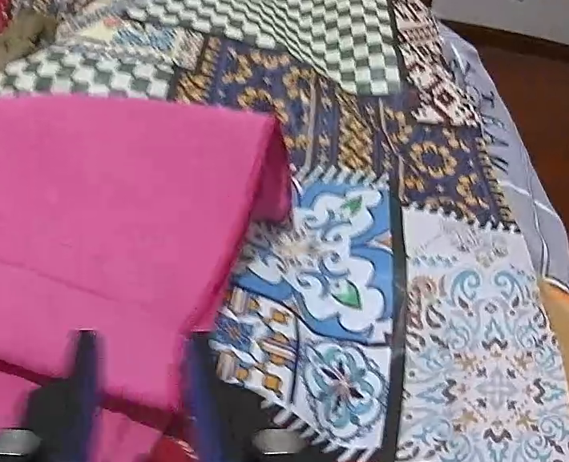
the patterned bed cover at 433,259 camera range = 297 mm
the spot at 24,362 camera range = 164 mm
the spot at 393,391 camera range = 252 mm
